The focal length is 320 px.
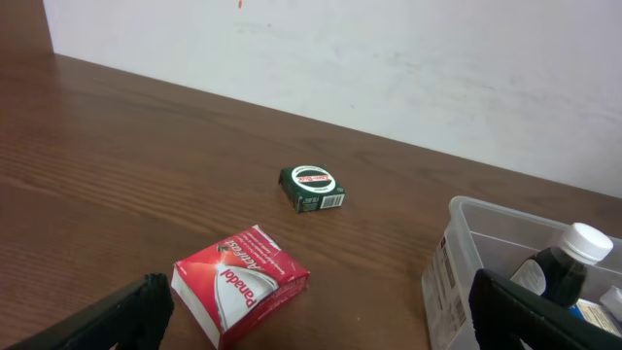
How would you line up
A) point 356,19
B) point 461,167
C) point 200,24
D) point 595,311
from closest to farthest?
1. point 595,311
2. point 356,19
3. point 200,24
4. point 461,167

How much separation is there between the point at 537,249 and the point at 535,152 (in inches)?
15.36

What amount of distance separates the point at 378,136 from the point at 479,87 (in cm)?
19.3

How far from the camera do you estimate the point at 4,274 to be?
23.9 cm

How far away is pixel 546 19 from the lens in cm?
48.3

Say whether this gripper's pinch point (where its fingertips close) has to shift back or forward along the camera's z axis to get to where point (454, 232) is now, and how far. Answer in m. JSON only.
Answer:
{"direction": "forward", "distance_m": 0.158}

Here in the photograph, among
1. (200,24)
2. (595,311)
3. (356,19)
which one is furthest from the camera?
(200,24)

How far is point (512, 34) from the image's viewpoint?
1.639ft

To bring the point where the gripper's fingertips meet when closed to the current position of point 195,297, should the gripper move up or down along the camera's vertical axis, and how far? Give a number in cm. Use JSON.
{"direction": "down", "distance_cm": 5.4}

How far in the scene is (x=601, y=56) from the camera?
0.50 metres

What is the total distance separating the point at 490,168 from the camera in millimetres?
612

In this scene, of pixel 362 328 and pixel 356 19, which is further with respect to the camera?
pixel 356 19

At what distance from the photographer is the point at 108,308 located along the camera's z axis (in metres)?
0.07

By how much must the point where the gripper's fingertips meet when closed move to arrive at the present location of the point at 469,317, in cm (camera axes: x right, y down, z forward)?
(4.2, 0.4, -1.3)

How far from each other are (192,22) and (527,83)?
58.8cm

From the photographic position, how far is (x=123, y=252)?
10.96 inches

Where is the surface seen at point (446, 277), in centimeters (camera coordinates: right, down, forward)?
(10.8, 8.2, 25.4)

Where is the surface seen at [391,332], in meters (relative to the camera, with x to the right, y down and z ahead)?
(0.067, 0.135, 0.271)

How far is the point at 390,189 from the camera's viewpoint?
0.47m

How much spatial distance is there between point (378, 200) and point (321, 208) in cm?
9.4

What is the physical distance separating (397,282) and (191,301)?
19.8cm

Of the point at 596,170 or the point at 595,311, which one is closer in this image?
the point at 595,311

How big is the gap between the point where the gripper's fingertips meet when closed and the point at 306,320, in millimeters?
190

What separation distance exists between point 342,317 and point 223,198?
0.19m

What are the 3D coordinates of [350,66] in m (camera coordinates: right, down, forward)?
(0.065, -0.193, 0.555)

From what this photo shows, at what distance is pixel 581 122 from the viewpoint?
1.839 feet

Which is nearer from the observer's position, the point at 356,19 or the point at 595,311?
the point at 595,311
